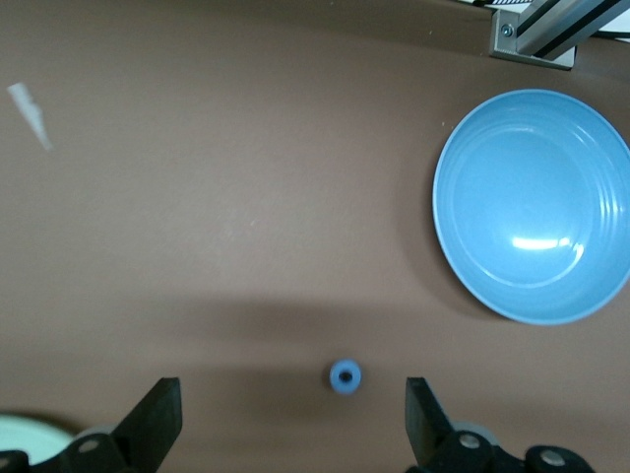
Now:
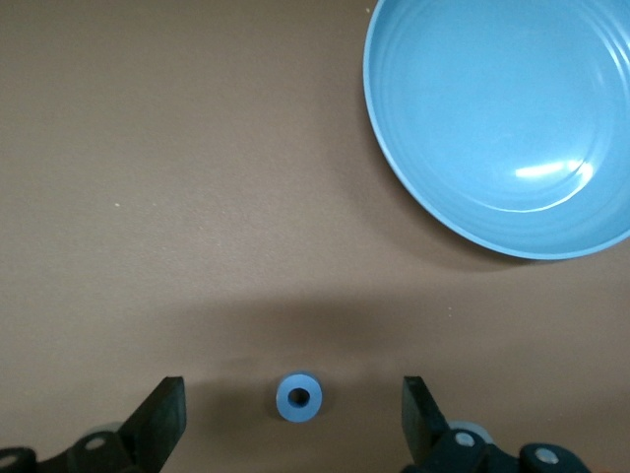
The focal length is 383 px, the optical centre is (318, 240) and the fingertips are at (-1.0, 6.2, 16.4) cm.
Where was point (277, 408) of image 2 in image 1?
[329, 381]
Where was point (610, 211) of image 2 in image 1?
[573, 298]
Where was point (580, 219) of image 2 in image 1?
[552, 299]
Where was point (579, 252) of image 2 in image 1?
[546, 321]
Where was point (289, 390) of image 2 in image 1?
[340, 371]
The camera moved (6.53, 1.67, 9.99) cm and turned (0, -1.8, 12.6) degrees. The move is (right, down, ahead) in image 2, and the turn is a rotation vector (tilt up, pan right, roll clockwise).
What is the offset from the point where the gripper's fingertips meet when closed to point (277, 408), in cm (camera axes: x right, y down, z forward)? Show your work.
In image 1: (329, 381)
Lens distortion: small
With the camera's turn undone = (329, 381) rotated by (0, 1.8, -12.6) degrees = (372, 374)
Parallax in x = 372 − 277 = 95 px
Pixels from centre = 372 − 318 = 54 px
Depth = (focal length × move right − pixels from centre × move ahead) / parallax = (383 × 6.53 − 54 × 9.99) / 95 = (2500.99 − 539.46) / 95 = 1961.53 / 95 = 20.6 cm
Right of the camera = (x − centre x) × depth / focal length = (277 − 318) × 20.6 / 383 = -2.2 cm
Down from the camera = (y − centre y) × depth / focal length = (408 − 240) × 20.6 / 383 = 9.0 cm
From the fingertips = (right, down, depth) − fingertips = (-2.2, 9.0, 20.6) − (-1.0, 6.2, 16.4) = (-1.2, 2.8, 4.2) cm
Between the fingers? no
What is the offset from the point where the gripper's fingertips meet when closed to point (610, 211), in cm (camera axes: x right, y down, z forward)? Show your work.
In image 1: (573, 298)
Lens distortion: small
With the camera's turn undone = (573, 298) rotated by (0, 1.8, -12.6) degrees = (597, 240)
Parallax in y = 240 − 211 = 29 px
Pixels from centre = 240 − 240 = 0 px
Depth = (focal length × move down − pixels from centre × move ahead) / parallax = (383 × 1.67 − 0 × 9.99) / 29 = (639.61 − 0) / 29 = 639.61 / 29 = 22.1 cm
Right of the camera ≈ 17.1 cm
Down from the camera ≈ -1.7 cm
From the fingertips = (right, down, depth) − fingertips = (17.1, -1.7, 22.1) − (-1.0, 6.2, 16.4) = (18.1, -7.9, 5.7) cm
Between the fingers? no
